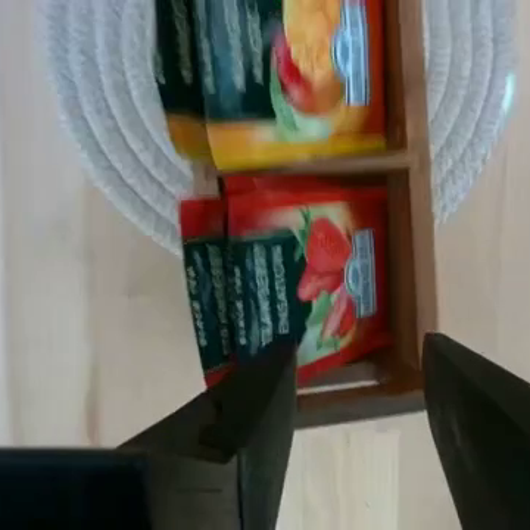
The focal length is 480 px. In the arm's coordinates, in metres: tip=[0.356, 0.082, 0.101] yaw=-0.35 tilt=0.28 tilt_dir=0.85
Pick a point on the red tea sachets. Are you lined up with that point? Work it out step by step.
Red tea sachets: at (286, 287)
Going straight down, the gripper lands at: (332, 309)
Offset right in the picture ≈ -0.017 m
Offset up in the picture ≈ 0.009 m
Picture right, in the arm's axes = (cos(yaw), sin(yaw)) = (cos(-0.35), sin(-0.35)) = (0.939, -0.343)
Picture up, in the arm's axes = (-sin(yaw), cos(yaw)) = (0.343, 0.939)
Move = offset right × picture right + offset up × picture up = -0.017 × (0.939, -0.343) + 0.009 × (0.343, 0.939) = (-0.013, 0.014) m
Target = tip + move = (0.356, 0.082) + (-0.013, 0.014) = (0.343, 0.096) m
Distance to move = √((-0.013)² + 0.014²) = 0.019 m
Lined up (within 0.02 m)? 0.019 < 0.02, so yes
